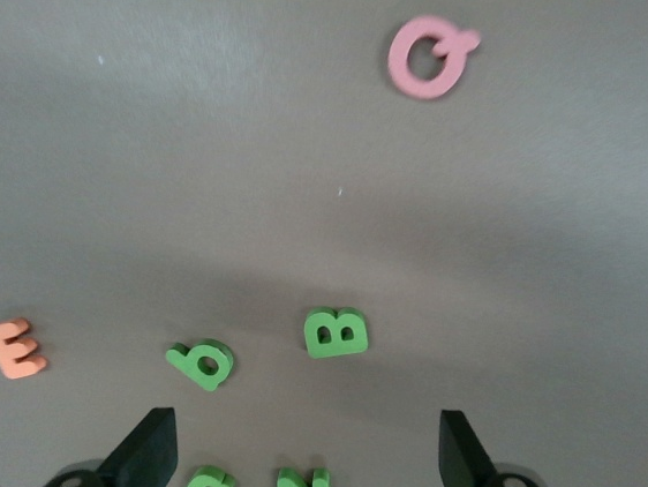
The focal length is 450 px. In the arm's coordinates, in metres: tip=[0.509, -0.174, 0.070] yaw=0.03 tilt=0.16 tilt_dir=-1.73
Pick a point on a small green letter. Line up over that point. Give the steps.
Small green letter: at (292, 486)
Where the gripper would land: (320, 351)
Offset right in the image ≈ -0.018 m
Offset up in the image ≈ -0.085 m
Image right, in the arm's axes = (cos(yaw), sin(yaw)) = (cos(0.03), sin(0.03)) = (1.000, 0.030)
Image up, in the arm's axes = (-sin(yaw), cos(yaw)) = (-0.030, 1.000)
Move = offset right * image right + offset up * image up = -0.018 * (1.000, 0.030) + (-0.085) * (-0.030, 1.000) = (-0.015, -0.086) m
Goal = tip + move = (0.509, -0.174) + (-0.015, -0.086) = (0.494, -0.260) m
Length of the move = sqrt((-0.015)^2 + (-0.086)^2) = 0.087 m
Already lined up (within 0.02 m)? 0.087 >= 0.02, so no
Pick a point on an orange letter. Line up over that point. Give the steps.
Orange letter: at (10, 352)
Where the gripper would land: (320, 351)
Offset right in the image ≈ -0.168 m
Offset up in the image ≈ -0.001 m
Image right, in the arm's axes = (cos(yaw), sin(yaw)) = (cos(0.03), sin(0.03)) = (1.000, 0.030)
Image up, in the arm's axes = (-sin(yaw), cos(yaw)) = (-0.030, 1.000)
Move = offset right * image right + offset up * image up = -0.168 * (1.000, 0.030) + (-0.001) * (-0.030, 1.000) = (-0.168, -0.006) m
Goal = tip + move = (0.509, -0.174) + (-0.168, -0.006) = (0.341, -0.180) m
Length of the move = sqrt((-0.168)^2 + (-0.006)^2) = 0.168 m
Already lined up (within 0.02 m)? 0.168 >= 0.02, so no
